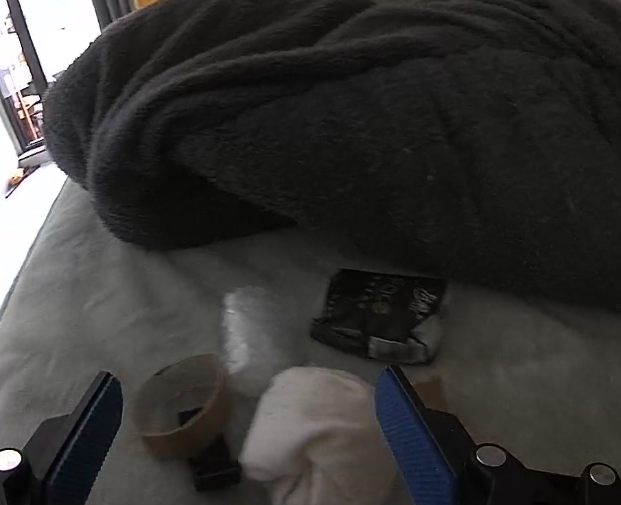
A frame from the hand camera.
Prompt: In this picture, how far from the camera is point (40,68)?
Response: 1.761 m

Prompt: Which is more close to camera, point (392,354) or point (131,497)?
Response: point (131,497)

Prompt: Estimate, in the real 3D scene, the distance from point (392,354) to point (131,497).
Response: 0.150 m

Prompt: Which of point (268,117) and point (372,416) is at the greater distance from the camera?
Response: point (268,117)

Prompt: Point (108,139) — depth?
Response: 0.257 m

